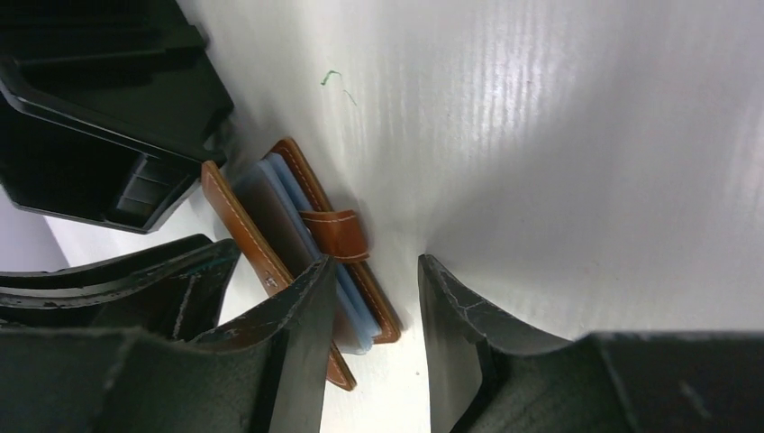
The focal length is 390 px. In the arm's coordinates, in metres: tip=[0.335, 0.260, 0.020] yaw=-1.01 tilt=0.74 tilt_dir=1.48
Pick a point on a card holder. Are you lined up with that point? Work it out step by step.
Card holder: at (277, 207)
Spot straight below the gripper: (395, 247)
Error right in the picture ≈ -0.047 m
Error up in the picture ≈ 0.011 m
Picture right, in the arm's axes = (cos(yaw), sin(yaw)) = (cos(-1.01), sin(-1.01)) = (0.532, -0.847)
Picture up, in the arm's axes = (-sin(yaw), cos(yaw)) = (0.847, 0.532)
Move = error right * picture right + error up * picture up = -0.047 * (0.532, -0.847) + 0.011 * (0.847, 0.532) = (-0.016, 0.046) m
New position = tip + move = (0.335, 0.260) + (-0.016, 0.046) = (0.319, 0.306) m
Distance to move = sqrt((-0.016)^2 + 0.046^2) = 0.049 m
Lined up (within 0.02 m)? 0.049 >= 0.02, so no
